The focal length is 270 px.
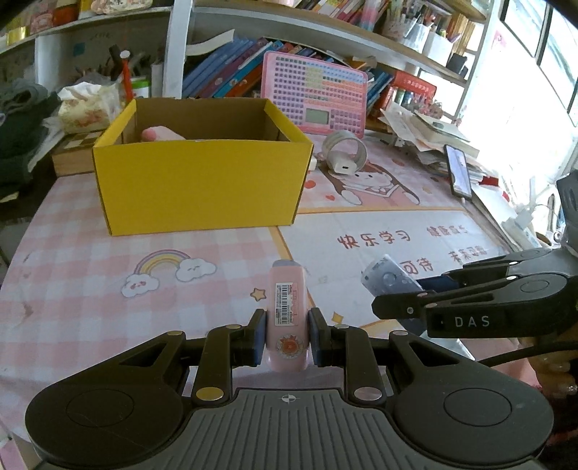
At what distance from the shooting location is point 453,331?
0.121 metres

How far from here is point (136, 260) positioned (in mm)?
265

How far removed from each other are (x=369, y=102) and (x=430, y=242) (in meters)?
0.584

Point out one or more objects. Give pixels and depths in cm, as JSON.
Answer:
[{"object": "phone", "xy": [458, 171], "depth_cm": 60.2}, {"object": "open yellow cardboard box", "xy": [198, 187], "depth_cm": 27.8}, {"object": "pink tube", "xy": [287, 307], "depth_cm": 14.4}]

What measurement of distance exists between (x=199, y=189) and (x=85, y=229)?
172 millimetres

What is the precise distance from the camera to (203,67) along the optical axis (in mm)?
562

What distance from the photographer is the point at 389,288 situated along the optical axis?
0.201m

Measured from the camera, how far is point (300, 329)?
13.7 centimetres

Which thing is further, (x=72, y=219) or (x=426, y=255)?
(x=426, y=255)

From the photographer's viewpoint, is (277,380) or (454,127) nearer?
(277,380)

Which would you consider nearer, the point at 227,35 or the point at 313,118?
the point at 227,35

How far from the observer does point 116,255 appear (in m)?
0.264

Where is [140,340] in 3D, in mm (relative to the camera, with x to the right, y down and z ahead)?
(-133, 81, 205)

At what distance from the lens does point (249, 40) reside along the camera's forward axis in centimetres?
54.6

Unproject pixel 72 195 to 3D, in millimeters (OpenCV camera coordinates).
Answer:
(-342, -84, 316)

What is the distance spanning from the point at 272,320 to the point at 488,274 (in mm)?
169

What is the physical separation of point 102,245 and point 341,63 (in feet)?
2.541

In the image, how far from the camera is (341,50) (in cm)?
74.2
